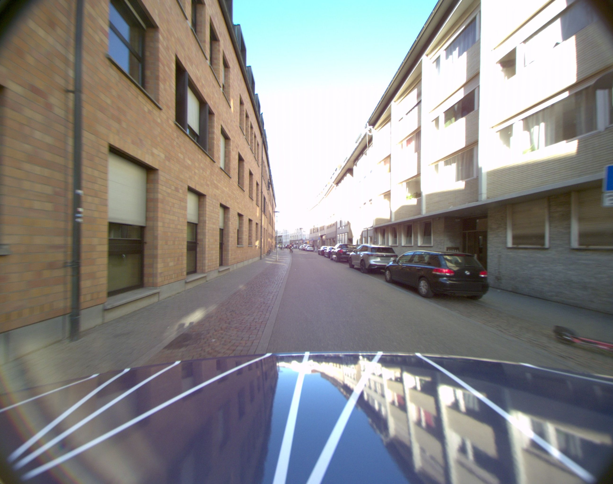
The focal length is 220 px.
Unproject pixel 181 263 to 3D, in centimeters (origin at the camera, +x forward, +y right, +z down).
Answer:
(700, -410, 61)

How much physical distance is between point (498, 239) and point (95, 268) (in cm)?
1172

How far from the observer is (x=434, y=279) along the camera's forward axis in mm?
6117

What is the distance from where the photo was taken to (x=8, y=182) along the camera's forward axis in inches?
111

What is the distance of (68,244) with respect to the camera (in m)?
3.37

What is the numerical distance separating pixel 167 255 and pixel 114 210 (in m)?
1.81

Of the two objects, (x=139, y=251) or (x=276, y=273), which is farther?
(x=276, y=273)

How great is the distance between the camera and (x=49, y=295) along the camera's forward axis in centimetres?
328

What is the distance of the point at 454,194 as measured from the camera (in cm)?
957

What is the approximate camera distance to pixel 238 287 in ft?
28.3

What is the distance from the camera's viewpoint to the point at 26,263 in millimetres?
3000

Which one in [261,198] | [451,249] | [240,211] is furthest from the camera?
[261,198]

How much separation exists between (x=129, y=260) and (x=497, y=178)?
37.4 ft

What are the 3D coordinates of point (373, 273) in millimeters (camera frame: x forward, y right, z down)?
(13099, 3979, 1772)

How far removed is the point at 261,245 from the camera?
21.2 m

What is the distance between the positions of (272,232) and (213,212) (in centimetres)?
3487

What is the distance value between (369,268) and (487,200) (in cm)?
550

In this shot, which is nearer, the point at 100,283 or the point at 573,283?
the point at 100,283

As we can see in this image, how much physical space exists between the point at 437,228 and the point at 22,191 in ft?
44.7

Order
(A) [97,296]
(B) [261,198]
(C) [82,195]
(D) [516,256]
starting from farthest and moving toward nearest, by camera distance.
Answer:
(B) [261,198], (D) [516,256], (A) [97,296], (C) [82,195]

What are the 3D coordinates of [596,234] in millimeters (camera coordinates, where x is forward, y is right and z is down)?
(5334, 7145, -247)

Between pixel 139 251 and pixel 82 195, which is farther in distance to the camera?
pixel 139 251

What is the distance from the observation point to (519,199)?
253 inches
